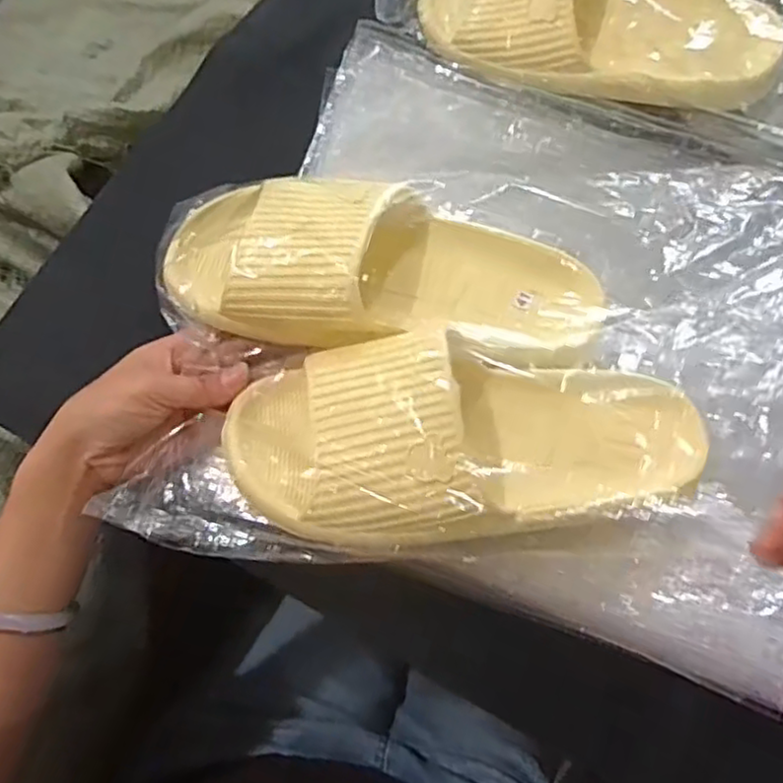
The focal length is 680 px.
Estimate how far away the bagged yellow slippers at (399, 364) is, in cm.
37.3
